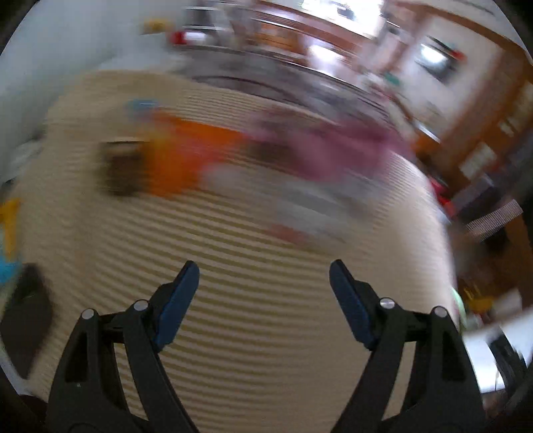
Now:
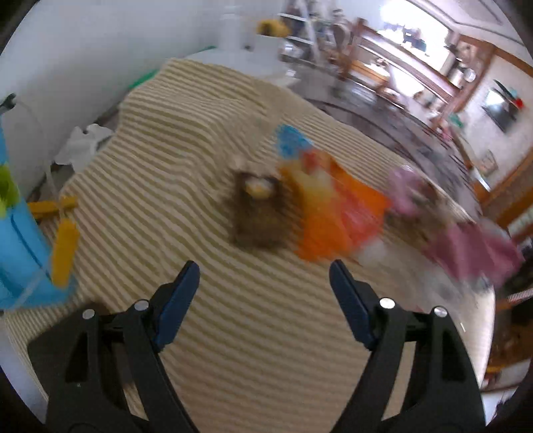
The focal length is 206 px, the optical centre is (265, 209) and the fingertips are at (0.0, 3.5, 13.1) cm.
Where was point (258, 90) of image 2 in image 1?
[140, 80]
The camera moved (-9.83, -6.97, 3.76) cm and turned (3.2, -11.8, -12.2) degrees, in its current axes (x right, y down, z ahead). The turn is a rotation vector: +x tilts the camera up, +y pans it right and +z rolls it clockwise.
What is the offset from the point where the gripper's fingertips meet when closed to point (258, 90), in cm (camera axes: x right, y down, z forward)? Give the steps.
Same point in image 1: (140, 80)
Lens distortion: too large to triangulate
Estimated depth ≈ 27.3 cm
Right of the camera ≈ -1.0 cm
Down from the camera ≈ -17.9 cm
From the fingertips = (right, down, depth) - fingertips = (-1.0, -17.9, 27.3) - (0.0, 3.5, 13.1) = (-1.0, -21.4, 14.2) cm
Would the fingertips close on that exact spot? no
